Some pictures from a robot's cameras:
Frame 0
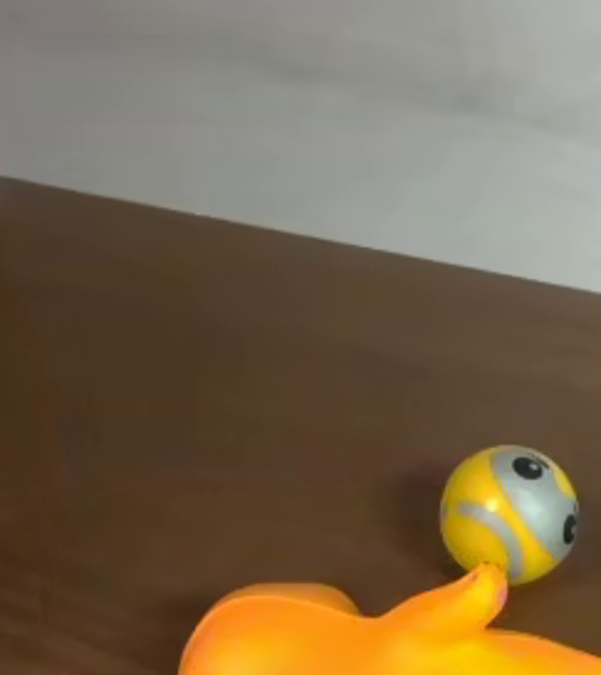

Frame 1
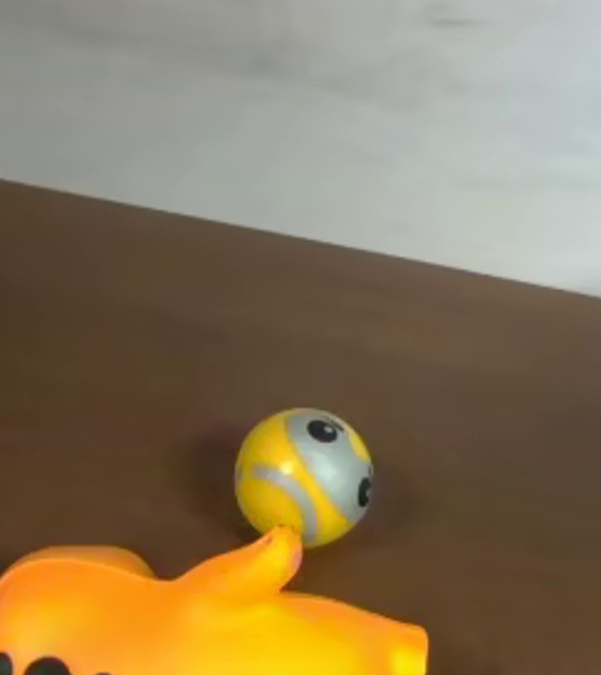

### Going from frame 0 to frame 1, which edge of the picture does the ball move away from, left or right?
right

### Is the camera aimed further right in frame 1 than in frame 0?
yes

